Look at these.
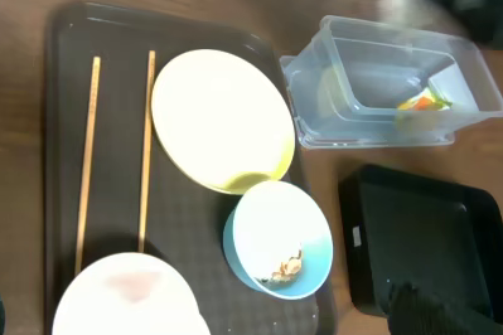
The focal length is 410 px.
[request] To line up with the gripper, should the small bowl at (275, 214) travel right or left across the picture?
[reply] Left.
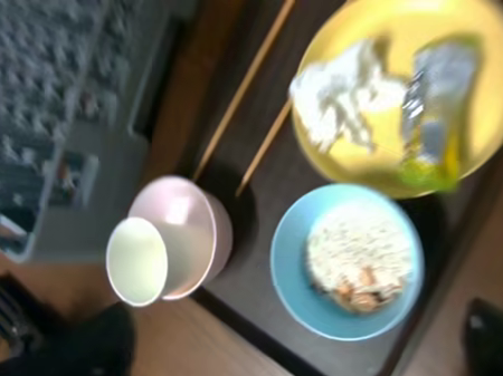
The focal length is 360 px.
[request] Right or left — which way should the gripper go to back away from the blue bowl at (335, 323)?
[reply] Left.
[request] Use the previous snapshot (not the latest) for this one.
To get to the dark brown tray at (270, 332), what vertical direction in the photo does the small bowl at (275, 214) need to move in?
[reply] Down.
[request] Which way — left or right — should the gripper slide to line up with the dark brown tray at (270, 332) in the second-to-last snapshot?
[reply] Right.
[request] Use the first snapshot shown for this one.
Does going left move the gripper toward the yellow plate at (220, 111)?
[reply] Nope.
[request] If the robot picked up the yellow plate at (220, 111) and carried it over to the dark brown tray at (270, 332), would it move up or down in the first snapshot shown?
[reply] Down.
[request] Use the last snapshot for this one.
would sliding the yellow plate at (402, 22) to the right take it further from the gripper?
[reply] Yep.
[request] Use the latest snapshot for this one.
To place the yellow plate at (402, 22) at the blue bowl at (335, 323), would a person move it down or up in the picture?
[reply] Down.
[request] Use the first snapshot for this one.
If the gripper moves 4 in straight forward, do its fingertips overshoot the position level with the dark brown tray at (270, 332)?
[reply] Nope.
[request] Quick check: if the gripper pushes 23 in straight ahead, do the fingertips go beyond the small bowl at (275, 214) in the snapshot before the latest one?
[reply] Yep.
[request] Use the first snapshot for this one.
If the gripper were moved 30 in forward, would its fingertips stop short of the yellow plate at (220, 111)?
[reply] Nope.
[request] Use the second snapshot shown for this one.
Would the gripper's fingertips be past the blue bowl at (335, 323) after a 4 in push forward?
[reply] Nope.
